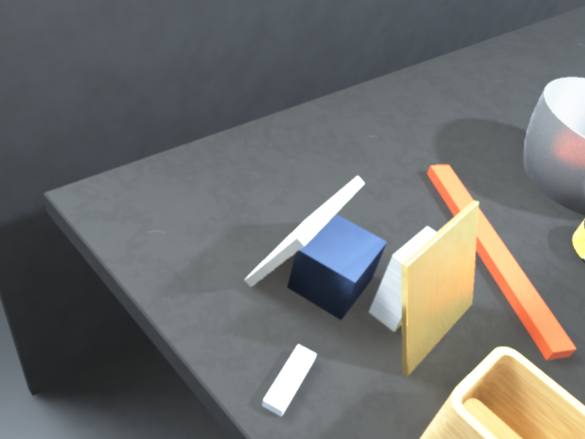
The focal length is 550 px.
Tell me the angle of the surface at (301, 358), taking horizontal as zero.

0°

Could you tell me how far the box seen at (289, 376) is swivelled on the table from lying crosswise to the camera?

63°

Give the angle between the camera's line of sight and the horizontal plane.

42°

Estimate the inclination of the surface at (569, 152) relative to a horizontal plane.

87°

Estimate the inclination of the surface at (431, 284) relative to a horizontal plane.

69°

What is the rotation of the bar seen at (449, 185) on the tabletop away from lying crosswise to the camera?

76°

